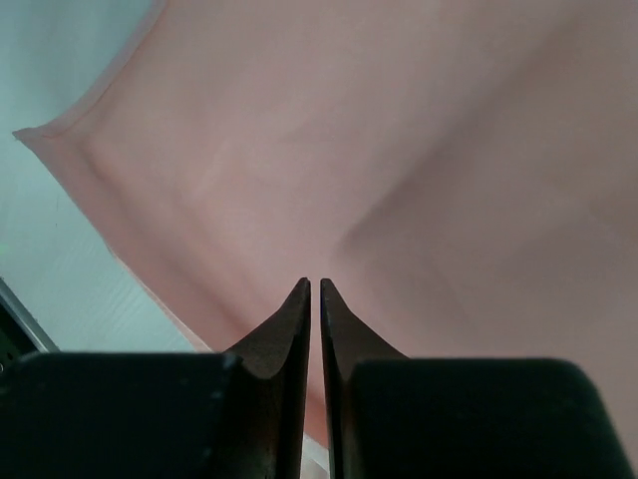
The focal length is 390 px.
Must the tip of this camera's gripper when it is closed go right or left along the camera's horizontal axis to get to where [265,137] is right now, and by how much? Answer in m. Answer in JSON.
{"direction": "left", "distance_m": 0.022}

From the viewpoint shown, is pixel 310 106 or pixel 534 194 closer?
pixel 534 194

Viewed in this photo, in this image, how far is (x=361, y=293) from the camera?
17.5 centimetres

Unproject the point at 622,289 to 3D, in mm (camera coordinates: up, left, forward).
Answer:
(-18, -108, 138)

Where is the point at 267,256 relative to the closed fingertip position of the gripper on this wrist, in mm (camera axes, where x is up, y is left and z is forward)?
(9, 23, 41)

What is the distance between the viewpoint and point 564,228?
0.139 meters

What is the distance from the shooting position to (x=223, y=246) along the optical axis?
0.199 metres

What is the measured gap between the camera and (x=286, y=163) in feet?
0.570

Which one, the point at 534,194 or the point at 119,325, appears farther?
the point at 119,325

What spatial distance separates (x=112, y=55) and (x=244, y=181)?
0.096 metres

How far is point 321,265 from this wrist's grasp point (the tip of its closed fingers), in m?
0.031

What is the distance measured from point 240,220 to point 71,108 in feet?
0.398

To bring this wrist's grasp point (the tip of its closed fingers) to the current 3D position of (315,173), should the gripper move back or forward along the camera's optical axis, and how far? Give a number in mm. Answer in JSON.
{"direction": "forward", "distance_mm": 20}

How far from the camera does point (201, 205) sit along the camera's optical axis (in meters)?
0.198

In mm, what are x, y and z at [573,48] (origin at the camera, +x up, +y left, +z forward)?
(62, -83, 126)

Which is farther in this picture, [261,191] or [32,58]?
[32,58]

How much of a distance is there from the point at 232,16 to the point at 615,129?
152 millimetres

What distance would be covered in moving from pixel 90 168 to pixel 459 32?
0.203 metres

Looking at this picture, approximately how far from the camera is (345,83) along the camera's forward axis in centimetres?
15.6

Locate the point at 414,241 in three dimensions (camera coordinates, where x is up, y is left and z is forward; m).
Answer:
(-0.001, -0.039, 0.161)

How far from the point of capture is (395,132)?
0.153 m

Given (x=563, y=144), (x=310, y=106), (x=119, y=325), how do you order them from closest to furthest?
(x=563, y=144) → (x=310, y=106) → (x=119, y=325)

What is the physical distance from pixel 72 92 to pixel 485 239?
225mm

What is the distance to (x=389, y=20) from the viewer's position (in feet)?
0.473

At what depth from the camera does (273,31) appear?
0.161 metres

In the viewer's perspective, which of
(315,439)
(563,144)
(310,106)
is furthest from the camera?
(315,439)

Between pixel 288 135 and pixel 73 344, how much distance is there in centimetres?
22.7
